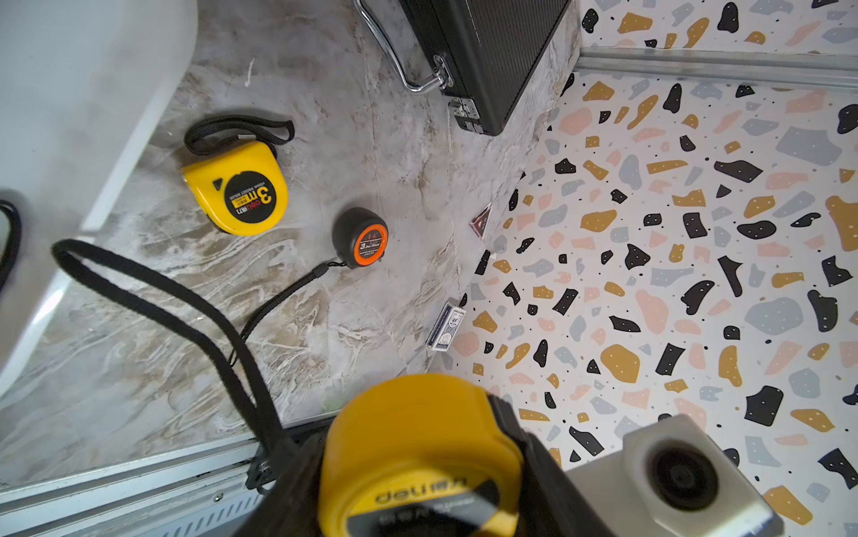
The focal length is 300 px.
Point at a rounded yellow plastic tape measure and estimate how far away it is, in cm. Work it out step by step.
Position in the image: (421, 465)
Opposite edges: (324, 456), (521, 454)
Size in the image = sqrt((521 - 324)^2 + (456 - 454)^2) = 197 px
True size: about 5.0 cm
Distance = focal length * true size / size in the image = 300 * 5.0 / 197 = 7.6 cm
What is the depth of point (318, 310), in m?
0.344
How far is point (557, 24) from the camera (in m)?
0.350
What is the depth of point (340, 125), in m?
0.273
